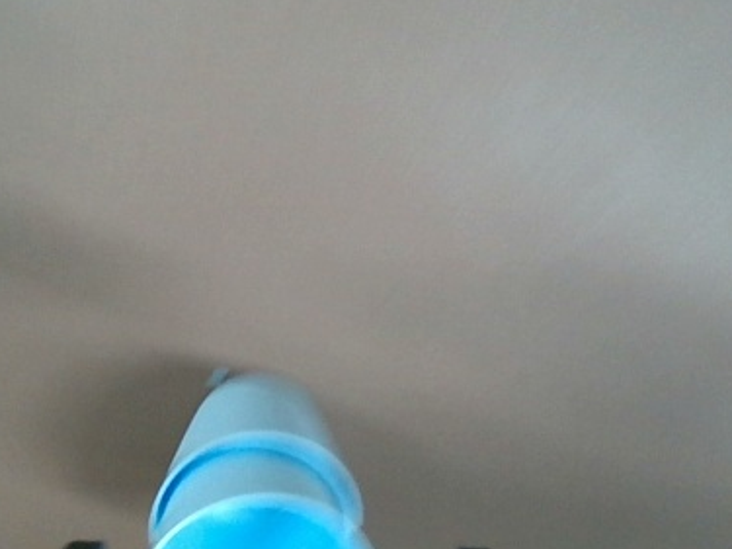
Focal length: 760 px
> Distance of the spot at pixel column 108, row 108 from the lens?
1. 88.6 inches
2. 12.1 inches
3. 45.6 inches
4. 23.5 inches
2
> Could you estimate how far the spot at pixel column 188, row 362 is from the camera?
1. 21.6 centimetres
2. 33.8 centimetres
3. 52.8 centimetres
2
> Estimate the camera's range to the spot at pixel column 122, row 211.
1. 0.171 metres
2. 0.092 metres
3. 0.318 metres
3
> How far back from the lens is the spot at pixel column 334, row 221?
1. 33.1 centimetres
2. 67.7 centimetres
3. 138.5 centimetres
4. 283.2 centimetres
1
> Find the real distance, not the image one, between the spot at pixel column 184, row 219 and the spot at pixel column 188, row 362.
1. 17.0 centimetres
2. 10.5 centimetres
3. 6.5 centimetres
3
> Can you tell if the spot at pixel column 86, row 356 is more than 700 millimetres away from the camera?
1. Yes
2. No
2
